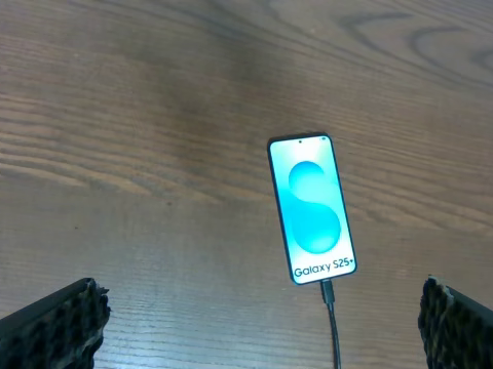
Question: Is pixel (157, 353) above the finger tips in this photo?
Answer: No.

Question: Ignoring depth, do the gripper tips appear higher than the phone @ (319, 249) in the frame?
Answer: No.

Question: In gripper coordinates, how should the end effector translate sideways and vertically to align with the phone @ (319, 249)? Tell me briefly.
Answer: You'd move 5.7 cm right and 14.8 cm down.

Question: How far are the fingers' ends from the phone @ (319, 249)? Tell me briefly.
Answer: Close to 27.1 cm.

